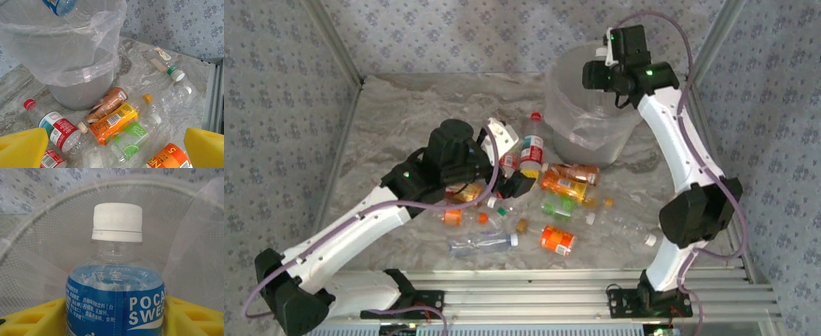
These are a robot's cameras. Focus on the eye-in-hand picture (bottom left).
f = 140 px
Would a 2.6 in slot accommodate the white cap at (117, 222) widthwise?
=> Yes
